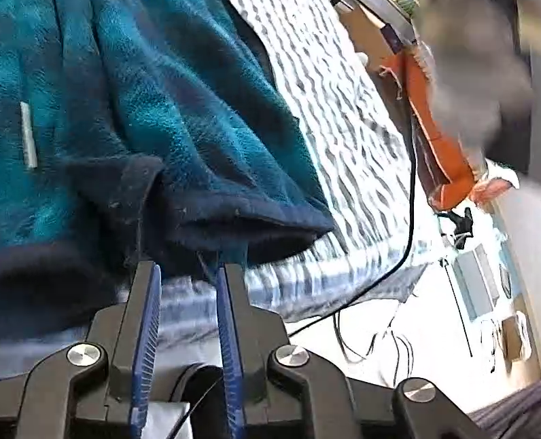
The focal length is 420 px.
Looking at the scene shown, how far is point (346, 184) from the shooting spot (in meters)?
0.43

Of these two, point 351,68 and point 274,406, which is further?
point 351,68

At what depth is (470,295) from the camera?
66.63 inches

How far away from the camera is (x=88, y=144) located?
15.8 cm

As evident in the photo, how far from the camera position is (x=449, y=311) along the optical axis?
1524mm

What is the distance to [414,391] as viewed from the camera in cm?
7.0

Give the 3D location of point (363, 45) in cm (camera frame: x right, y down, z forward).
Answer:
(50.1, -86.2, 197.3)

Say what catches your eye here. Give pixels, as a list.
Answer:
- black cable [411, 229]

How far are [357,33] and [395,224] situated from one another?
1.80 meters

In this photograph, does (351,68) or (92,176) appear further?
(351,68)

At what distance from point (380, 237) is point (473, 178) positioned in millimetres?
1534

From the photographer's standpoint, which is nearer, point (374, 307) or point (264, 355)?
point (264, 355)

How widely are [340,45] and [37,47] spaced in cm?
52.3

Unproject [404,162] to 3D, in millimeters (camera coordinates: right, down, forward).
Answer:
(192, -75, 570)

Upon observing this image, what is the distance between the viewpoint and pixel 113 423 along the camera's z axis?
0.06 m

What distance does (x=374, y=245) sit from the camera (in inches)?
17.02

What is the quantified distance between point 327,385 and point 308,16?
59.4 cm

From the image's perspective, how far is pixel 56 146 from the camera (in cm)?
15.5
